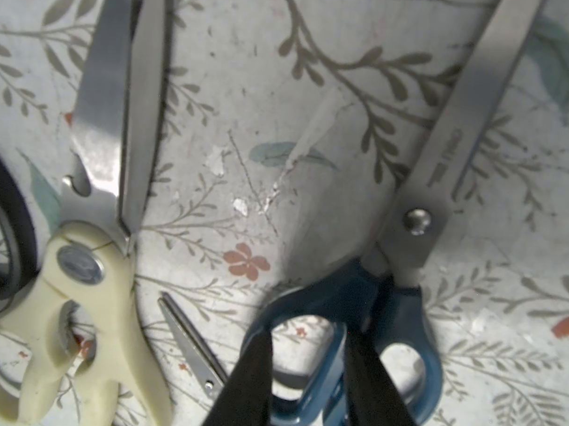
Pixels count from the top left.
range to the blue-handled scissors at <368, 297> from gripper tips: 2 centimeters.
